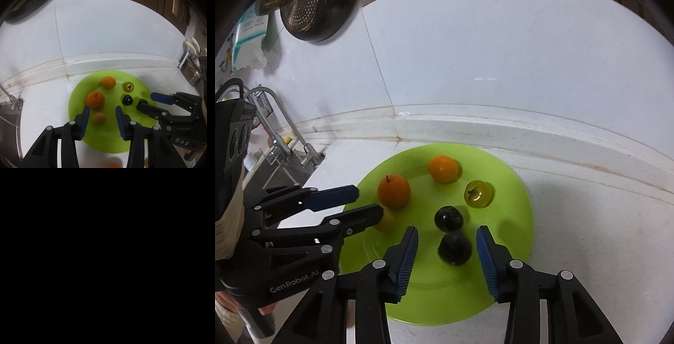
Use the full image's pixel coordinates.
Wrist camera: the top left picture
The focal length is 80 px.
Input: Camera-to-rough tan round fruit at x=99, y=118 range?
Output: 14.6 centimetres
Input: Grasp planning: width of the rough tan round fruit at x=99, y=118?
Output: 2.8 centimetres
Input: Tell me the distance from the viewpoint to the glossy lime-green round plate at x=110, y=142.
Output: 12.6 centimetres
